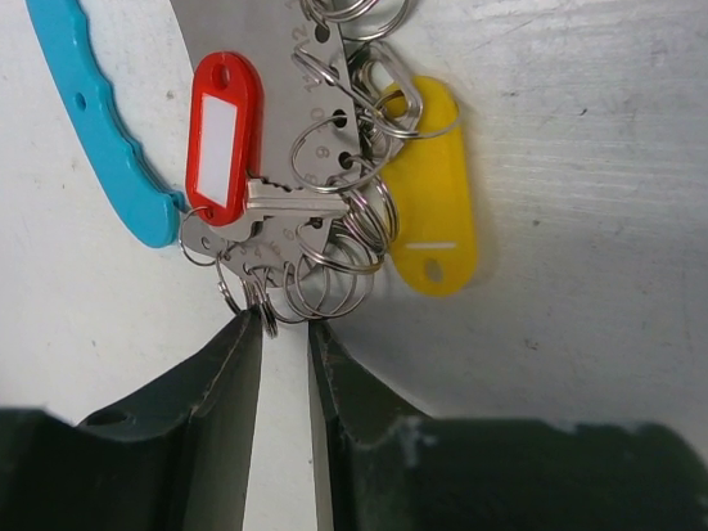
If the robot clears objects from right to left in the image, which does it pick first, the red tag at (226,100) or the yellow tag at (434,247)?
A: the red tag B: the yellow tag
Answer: B
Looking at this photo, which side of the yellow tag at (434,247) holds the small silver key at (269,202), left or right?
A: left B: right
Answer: A
